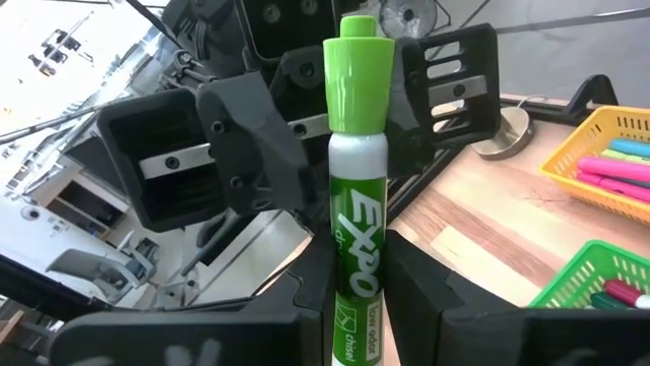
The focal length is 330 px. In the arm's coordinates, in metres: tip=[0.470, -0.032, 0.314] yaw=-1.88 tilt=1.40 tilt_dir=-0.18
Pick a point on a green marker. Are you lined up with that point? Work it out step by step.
Green marker: at (355, 193)
Where the gripper would land, going straight down: below the picture
Gap right in the picture ≈ 0.013 m
Gap up in the picture ≈ -0.009 m (measured parallel to the ground, though from here the point appears above the landing spot)
Picture right, in the arm's axes = (cos(yaw), sin(yaw)) = (cos(-1.88), sin(-1.88)) = (-0.304, -0.953)
Picture up, in the arm's axes = (-sin(yaw), cos(yaw)) = (0.953, -0.304)
Move = gap right × picture right + gap up × picture up = 0.013 × (-0.304, -0.953) + (-0.009) × (0.953, -0.304) = (-0.013, -0.010) m
New position = tip + move = (0.470, -0.032) + (-0.013, -0.010) = (0.457, -0.042) m
Length of the move = √((-0.013)² + (-0.010)²) = 0.016 m
Lined up (within 0.02 m)? 0.016 < 0.02, so yes
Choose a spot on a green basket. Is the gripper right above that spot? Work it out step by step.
Green basket: at (599, 280)
Where the gripper would land, going straight down: below the picture
Gap right in the picture ≈ 0.092 m
Gap up in the picture ≈ 0.133 m
Picture right, in the arm's axes = (cos(yaw), sin(yaw)) = (cos(-1.88), sin(-1.88)) = (-0.304, -0.953)
Picture up, in the arm's axes = (-sin(yaw), cos(yaw)) = (0.953, -0.304)
Move = gap right × picture right + gap up × picture up = 0.092 × (-0.304, -0.953) + 0.133 × (0.953, -0.304) = (0.099, -0.128) m
New position = tip + move = (0.470, -0.032) + (0.099, -0.128) = (0.569, -0.160) m
Length of the move = √(0.099² + (-0.128)²) = 0.162 m
Lined up (within 0.02 m)? 0.162 ≥ 0.02, so no
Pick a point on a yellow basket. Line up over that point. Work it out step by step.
Yellow basket: at (609, 153)
Where the gripper would land, going straight down: below the picture
Gap right in the picture ≈ 0.192 m
Gap up in the picture ≈ 0.265 m
Picture right, in the arm's axes = (cos(yaw), sin(yaw)) = (cos(-1.88), sin(-1.88)) = (-0.304, -0.953)
Picture up, in the arm's axes = (-sin(yaw), cos(yaw)) = (0.953, -0.304)
Move = gap right × picture right + gap up × picture up = 0.192 × (-0.304, -0.953) + 0.265 × (0.953, -0.304) = (0.194, -0.264) m
New position = tip + move = (0.470, -0.032) + (0.194, -0.264) = (0.664, -0.296) m
Length of the move = √(0.194² + (-0.264)²) = 0.328 m
Lined up before moving (within 0.02 m)? 0.328 ≥ 0.02, so no
